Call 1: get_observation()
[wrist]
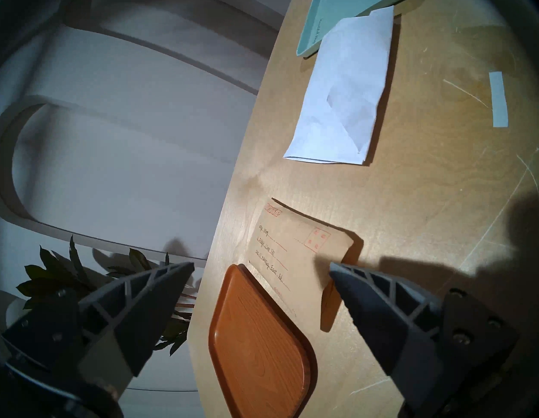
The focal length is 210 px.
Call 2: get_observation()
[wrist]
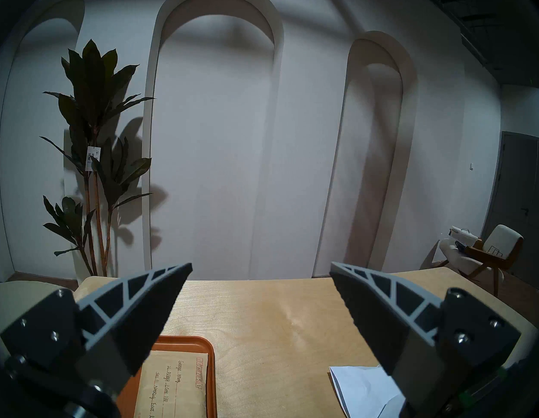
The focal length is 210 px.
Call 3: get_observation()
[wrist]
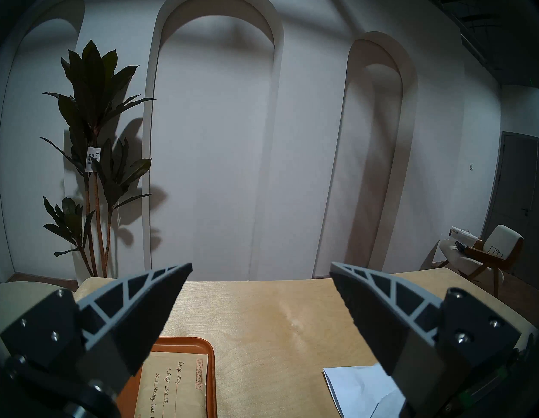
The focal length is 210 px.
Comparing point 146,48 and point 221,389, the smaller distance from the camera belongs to point 221,389.
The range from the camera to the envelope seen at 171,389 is 22.6 cm.
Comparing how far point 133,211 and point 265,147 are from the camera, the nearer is point 133,211.
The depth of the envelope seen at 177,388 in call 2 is 22.9 cm.
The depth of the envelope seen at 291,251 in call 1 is 20.4 cm.
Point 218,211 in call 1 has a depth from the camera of 159.1 cm.
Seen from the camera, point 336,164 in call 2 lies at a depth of 177.7 cm.
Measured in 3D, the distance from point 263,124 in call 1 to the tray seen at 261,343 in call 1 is 39.0 cm.
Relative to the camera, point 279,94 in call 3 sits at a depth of 131.4 cm.
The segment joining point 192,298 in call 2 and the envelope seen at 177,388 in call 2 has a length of 21.8 cm.
